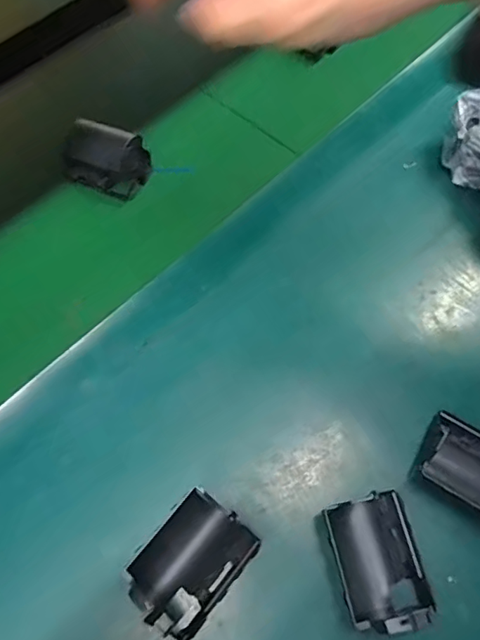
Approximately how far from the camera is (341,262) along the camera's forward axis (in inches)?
16.13

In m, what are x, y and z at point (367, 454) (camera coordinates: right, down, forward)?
(0.087, 0.091, 0.342)

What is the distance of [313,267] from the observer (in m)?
0.406

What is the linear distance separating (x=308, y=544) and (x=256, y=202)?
26.2cm

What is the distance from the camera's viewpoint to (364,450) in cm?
34.2

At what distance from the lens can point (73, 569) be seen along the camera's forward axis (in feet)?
1.034

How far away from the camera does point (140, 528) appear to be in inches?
12.65

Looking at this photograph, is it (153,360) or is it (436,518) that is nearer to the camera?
(436,518)

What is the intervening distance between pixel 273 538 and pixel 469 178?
324 mm

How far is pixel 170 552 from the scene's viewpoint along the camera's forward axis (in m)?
0.300

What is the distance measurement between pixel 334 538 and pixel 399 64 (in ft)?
1.209

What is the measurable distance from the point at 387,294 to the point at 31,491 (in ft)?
0.974

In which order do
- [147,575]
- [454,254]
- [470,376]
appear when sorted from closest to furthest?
[147,575] < [470,376] < [454,254]

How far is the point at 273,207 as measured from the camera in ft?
1.375

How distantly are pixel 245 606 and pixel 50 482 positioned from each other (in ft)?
0.487

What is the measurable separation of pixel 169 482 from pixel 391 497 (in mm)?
146

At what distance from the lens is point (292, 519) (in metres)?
0.327

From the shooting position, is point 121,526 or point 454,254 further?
point 454,254

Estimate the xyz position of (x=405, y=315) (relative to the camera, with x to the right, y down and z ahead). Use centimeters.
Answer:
(12.8, -0.3, 39.0)

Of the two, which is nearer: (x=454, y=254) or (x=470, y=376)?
(x=470, y=376)

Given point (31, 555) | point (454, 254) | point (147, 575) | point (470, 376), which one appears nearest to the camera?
point (147, 575)

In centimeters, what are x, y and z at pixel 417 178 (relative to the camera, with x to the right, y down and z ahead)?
(15.4, -12.3, 43.4)

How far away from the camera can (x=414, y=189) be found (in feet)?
1.411
